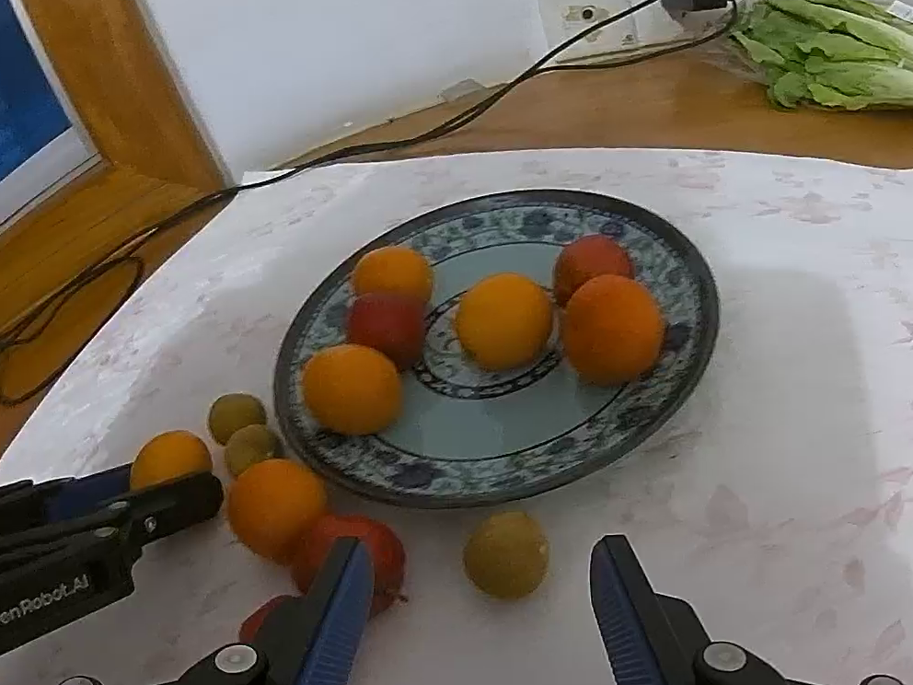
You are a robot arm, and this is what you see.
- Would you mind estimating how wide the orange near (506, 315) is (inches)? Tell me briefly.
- It measures about 1.4 in.
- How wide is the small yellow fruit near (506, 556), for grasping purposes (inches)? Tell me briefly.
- Just about 0.9 in.
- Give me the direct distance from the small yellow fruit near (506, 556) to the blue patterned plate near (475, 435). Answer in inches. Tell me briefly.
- About 2.2 in apart.
